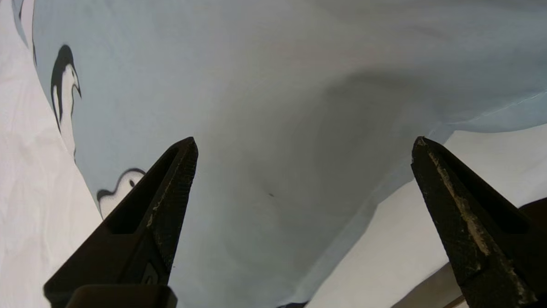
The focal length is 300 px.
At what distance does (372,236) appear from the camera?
0.256m

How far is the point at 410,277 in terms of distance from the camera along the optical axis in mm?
255

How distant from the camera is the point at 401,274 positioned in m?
0.258

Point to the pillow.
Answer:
[273,128]

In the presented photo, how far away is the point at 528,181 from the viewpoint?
8.82 inches

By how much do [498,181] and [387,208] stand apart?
87 millimetres

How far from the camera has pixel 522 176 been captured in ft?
0.732

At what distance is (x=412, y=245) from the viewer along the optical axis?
247mm

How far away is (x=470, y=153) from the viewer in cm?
22.7

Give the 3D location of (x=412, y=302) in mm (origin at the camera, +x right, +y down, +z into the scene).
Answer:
(125, 134, 259)

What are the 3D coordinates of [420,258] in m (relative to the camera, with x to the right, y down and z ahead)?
(0.127, 0.091, 0.249)

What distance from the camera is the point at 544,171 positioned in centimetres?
22.1
